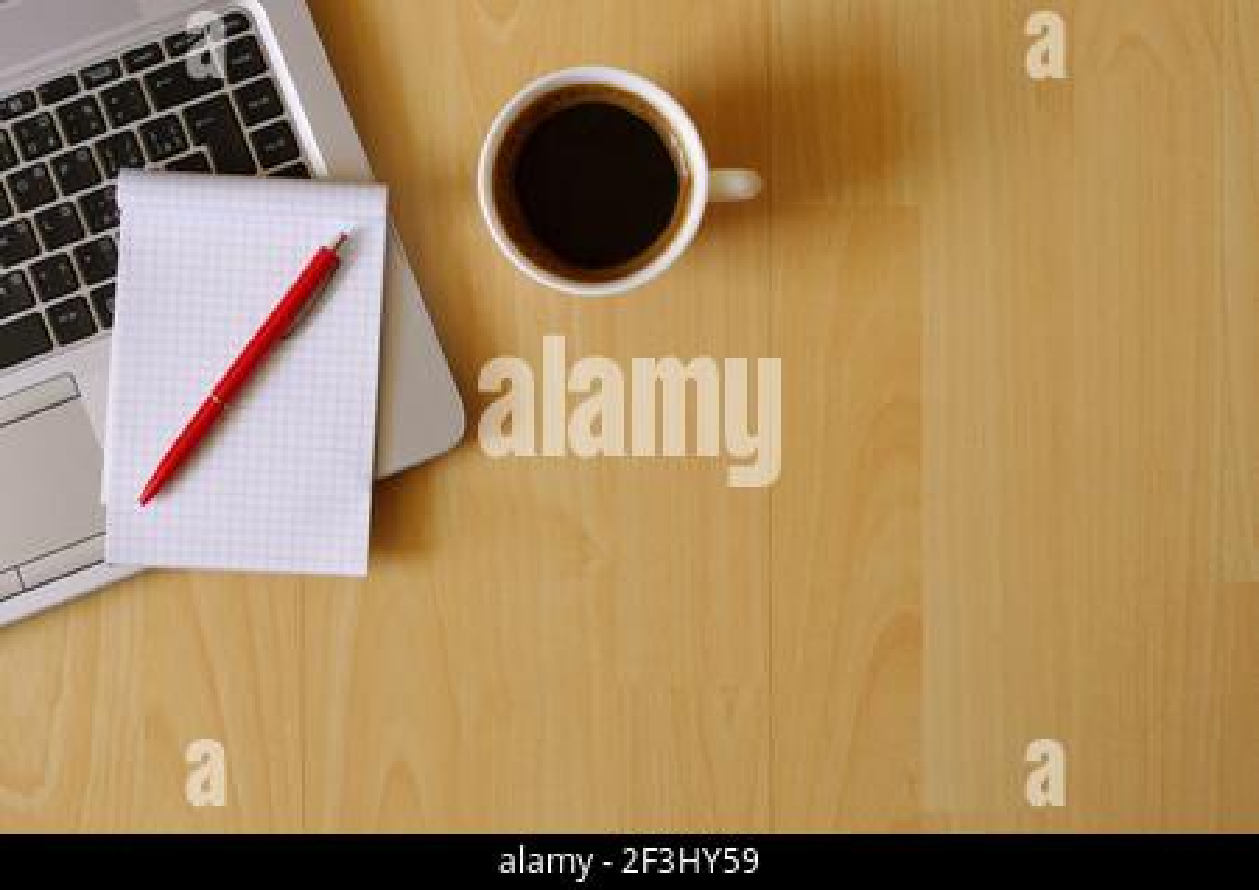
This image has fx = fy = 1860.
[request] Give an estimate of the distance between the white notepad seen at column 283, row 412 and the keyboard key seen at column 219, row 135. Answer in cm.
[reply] 11.0 cm
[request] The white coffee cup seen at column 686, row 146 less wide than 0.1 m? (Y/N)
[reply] Y
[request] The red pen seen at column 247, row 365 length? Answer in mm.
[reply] 130 mm
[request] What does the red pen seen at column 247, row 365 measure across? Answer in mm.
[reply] 9 mm
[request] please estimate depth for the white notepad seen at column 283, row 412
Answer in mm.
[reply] 725 mm
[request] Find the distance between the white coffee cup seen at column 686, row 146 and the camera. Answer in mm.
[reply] 700 mm
